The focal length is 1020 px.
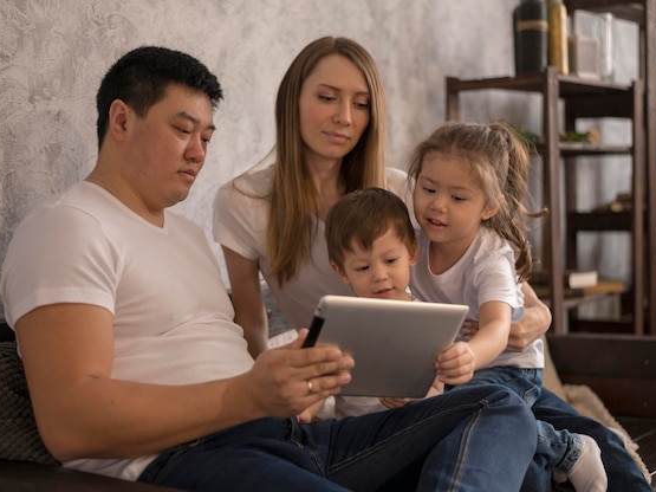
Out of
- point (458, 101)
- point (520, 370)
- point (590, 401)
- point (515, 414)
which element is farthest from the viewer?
point (458, 101)

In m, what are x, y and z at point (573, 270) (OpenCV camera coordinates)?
(1.13, 0.11, 4.68)

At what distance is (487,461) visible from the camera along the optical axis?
1.76 m

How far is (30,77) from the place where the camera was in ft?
7.25

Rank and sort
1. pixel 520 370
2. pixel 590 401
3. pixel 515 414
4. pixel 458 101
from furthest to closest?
pixel 458 101 > pixel 590 401 > pixel 520 370 > pixel 515 414

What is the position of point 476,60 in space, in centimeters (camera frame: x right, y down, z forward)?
(59, -73, 403)

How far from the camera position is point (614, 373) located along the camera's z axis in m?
2.87

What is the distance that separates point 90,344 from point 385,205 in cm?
71

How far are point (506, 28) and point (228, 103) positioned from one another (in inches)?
71.1

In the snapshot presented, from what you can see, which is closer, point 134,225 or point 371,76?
point 134,225

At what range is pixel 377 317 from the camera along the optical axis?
1603mm

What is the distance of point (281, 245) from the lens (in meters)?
2.37

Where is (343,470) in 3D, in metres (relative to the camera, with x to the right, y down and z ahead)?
(0.03, 0.42, 1.88)

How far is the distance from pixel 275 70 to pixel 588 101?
2006 mm

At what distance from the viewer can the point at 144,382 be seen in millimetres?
1770

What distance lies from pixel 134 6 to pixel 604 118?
297cm

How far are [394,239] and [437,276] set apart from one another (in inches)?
9.0

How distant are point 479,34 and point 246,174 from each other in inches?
73.2

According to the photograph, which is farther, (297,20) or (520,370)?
(297,20)

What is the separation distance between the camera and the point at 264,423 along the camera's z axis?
6.04 feet

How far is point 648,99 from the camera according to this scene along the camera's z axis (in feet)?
14.2

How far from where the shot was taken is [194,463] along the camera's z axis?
5.63 ft

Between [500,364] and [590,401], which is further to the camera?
[590,401]
